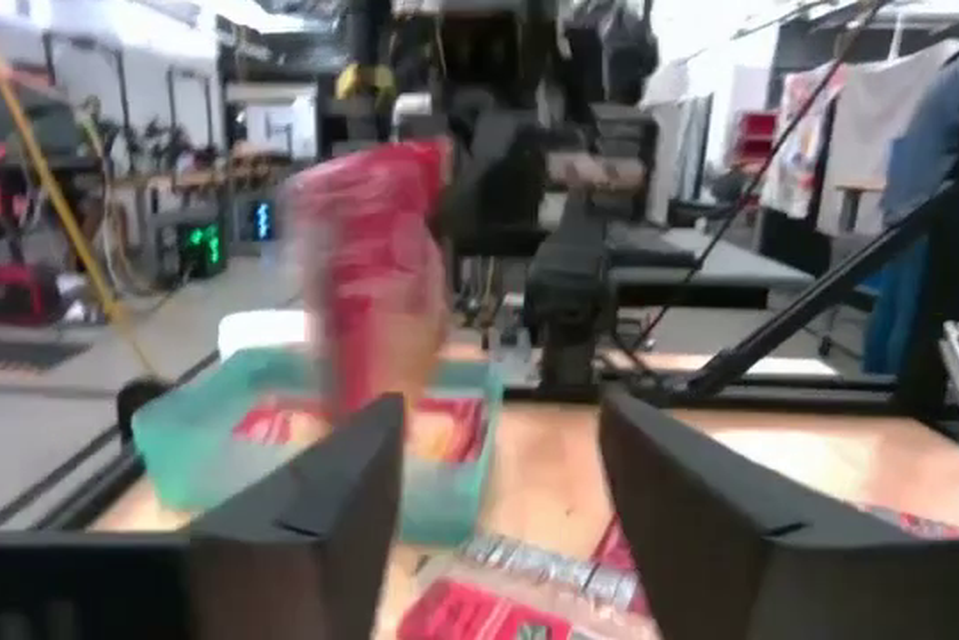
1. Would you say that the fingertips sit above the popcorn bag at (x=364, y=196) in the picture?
No.
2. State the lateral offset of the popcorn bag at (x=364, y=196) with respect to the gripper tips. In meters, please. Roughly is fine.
Around 0.04 meters to the left.
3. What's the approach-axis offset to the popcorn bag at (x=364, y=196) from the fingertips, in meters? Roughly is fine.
The popcorn bag at (x=364, y=196) is 0.10 meters ahead.
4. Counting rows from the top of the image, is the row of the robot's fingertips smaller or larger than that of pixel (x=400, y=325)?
The row number is larger for the robot's fingertips.
